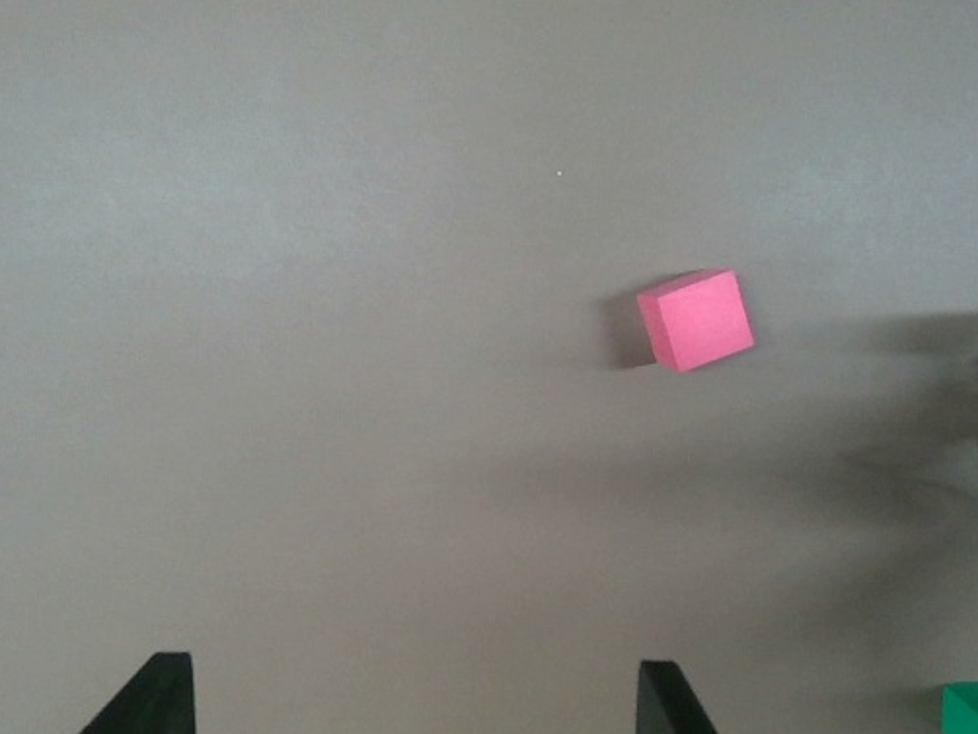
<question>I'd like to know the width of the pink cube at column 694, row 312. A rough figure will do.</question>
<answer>7 centimeters wide.</answer>
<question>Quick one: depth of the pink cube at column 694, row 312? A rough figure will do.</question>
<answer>Depth: 55 centimeters.</answer>
